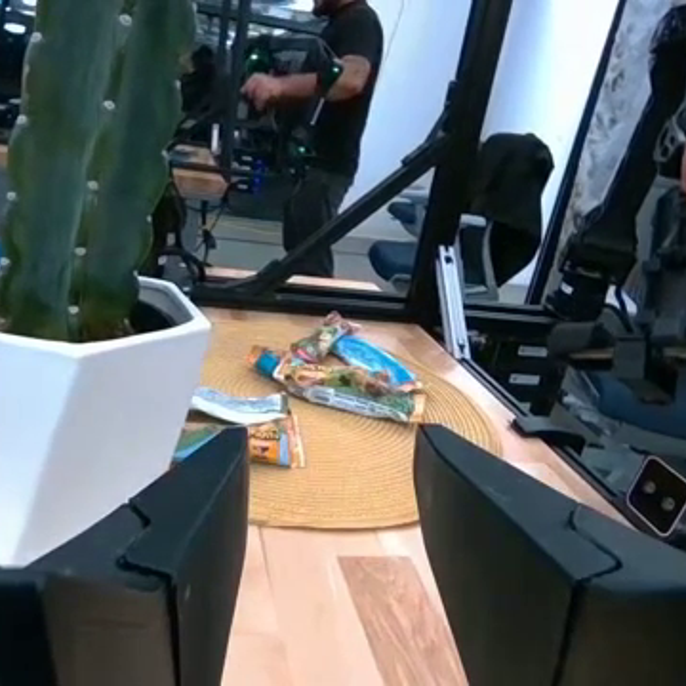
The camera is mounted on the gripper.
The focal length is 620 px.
**Left or right: where is the cactus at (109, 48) relative to the jaws? Answer in JSON.**
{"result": "left"}

**What vertical jog, in the gripper's frame, puts the fingertips in line with the cactus (inches)? Answer in JSON. Use signs: + is up.**
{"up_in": 3.3}

**How far must you still advance to be level with the cactus (inches)? Answer in JSON.**
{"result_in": 6.8}

